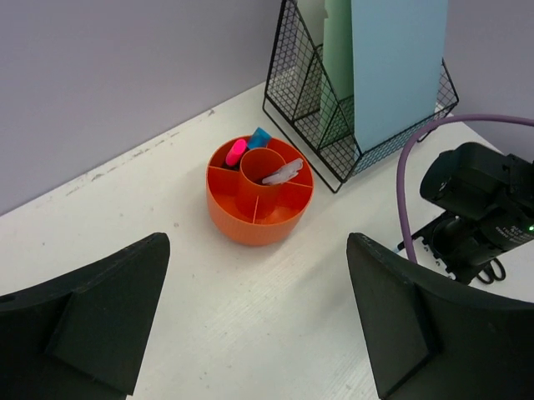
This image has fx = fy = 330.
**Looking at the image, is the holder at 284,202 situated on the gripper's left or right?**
Right.

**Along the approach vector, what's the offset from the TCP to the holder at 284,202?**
About 9 inches.

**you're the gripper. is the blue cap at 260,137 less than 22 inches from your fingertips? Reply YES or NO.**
YES.

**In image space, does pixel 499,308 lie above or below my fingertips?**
Below.

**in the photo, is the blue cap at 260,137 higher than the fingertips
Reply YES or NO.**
YES.

